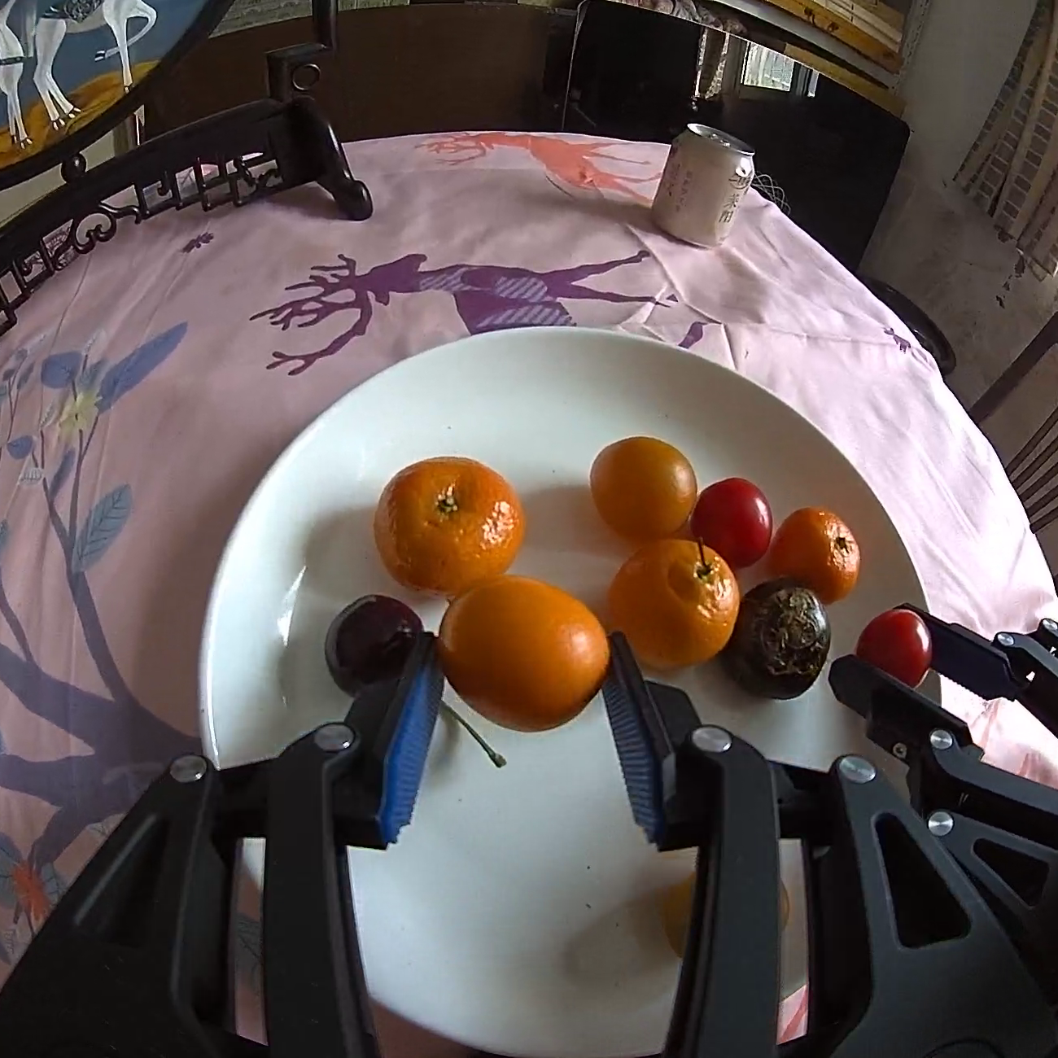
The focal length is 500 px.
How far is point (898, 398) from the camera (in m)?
0.26
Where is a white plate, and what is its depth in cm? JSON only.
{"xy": [521, 383], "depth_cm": 19.0}
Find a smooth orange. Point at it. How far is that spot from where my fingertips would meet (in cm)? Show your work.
Where the fingertips would meet: at (519, 647), depth ≈ 13.1 cm
Smooth orange: at (525, 652), depth ≈ 10.2 cm
Forward = object depth − fingertip depth = 10.2 − 13.1 = -2.9 cm
Right of the fingertips ≈ 0.1 cm
Down from the fingertips ≈ -0.6 cm
Total distance = √(forward² + right² + down²) = √((-2.9)² + 0.1² + (-0.6)²) = 3.0 cm
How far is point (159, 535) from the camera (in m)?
0.16
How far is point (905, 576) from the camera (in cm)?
16.0
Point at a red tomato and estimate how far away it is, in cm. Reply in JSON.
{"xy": [732, 522], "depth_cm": 16.1}
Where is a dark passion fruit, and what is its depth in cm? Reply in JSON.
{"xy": [777, 648], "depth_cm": 14.1}
